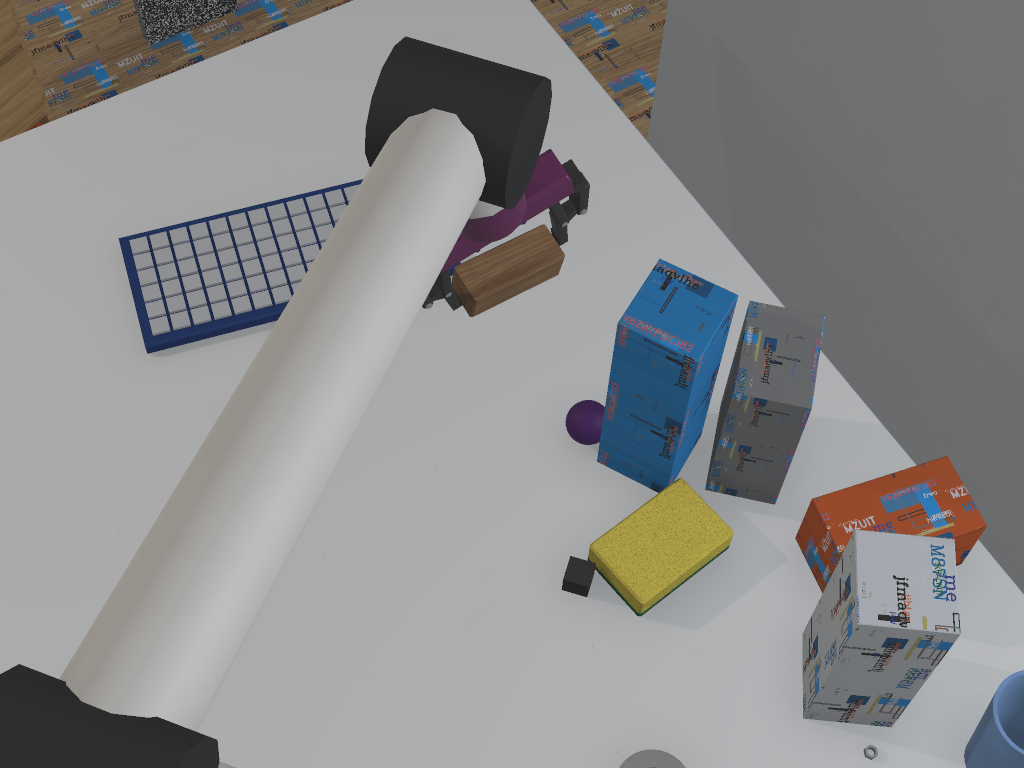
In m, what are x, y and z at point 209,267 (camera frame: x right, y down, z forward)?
(-0.283, -0.109, 1.390)

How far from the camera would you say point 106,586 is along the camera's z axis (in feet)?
4.07

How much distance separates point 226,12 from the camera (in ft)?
9.08

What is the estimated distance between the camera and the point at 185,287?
1.38 metres

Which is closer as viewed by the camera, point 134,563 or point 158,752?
point 158,752

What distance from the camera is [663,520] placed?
1.25 m

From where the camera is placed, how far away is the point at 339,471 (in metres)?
1.30

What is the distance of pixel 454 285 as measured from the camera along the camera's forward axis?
1030 mm

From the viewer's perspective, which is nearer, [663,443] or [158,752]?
[158,752]

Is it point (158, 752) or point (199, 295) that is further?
point (199, 295)

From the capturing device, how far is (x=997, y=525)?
1783 millimetres

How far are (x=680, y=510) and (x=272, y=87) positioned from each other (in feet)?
2.07

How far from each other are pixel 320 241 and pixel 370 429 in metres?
0.20

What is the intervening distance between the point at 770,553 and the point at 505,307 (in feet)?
1.11

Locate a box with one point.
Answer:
(891, 510)

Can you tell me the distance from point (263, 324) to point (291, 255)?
0.07 m

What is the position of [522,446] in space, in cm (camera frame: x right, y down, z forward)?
(0.9, 5.5, 131.7)

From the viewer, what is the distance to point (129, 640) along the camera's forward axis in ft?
1.85
